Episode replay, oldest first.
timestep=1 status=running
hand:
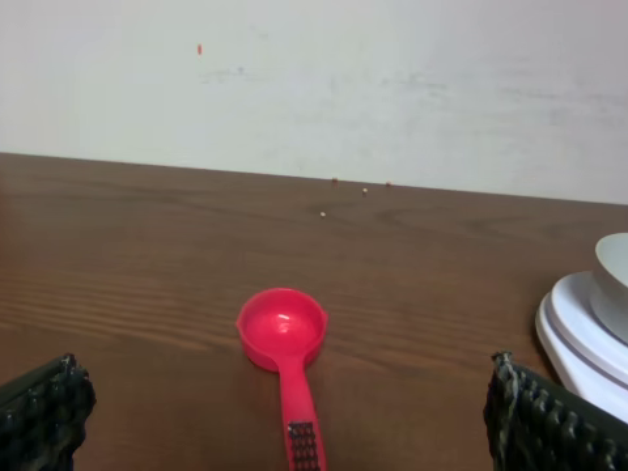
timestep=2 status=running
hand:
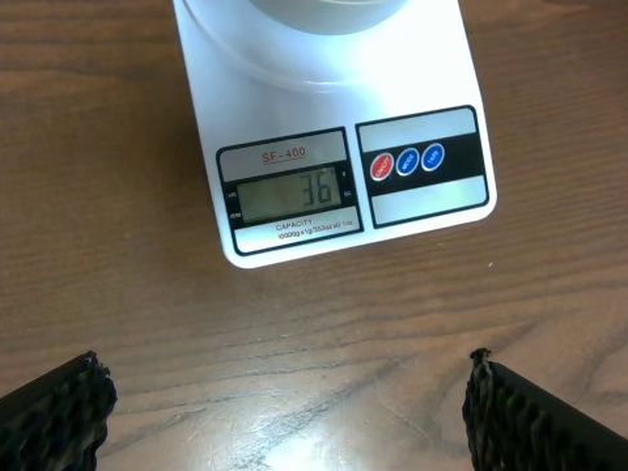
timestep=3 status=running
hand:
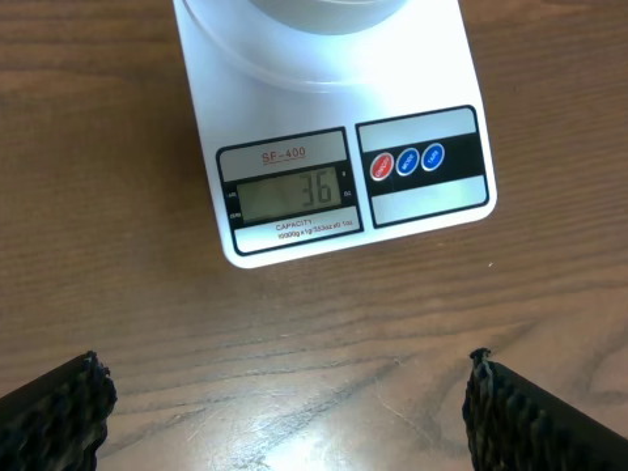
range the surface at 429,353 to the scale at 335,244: 8.3 centimetres
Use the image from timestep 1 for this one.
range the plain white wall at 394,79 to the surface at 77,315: 45.3 centimetres
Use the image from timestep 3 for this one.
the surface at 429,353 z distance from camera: 24.0 centimetres
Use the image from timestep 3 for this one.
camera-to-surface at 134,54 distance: 22.7 centimetres
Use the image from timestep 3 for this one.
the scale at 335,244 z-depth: 22.1 centimetres
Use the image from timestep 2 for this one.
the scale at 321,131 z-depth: 21.9 centimetres
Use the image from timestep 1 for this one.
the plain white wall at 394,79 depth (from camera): 55.2 centimetres
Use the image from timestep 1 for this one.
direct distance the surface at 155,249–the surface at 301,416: 25.2 centimetres
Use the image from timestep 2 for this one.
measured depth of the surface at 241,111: 21.2 centimetres
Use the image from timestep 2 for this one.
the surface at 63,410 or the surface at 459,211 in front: the surface at 63,410
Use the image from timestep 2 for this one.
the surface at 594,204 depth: 26.5 centimetres
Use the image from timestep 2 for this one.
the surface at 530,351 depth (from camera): 25.0 centimetres
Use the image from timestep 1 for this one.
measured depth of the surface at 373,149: 59.9 centimetres
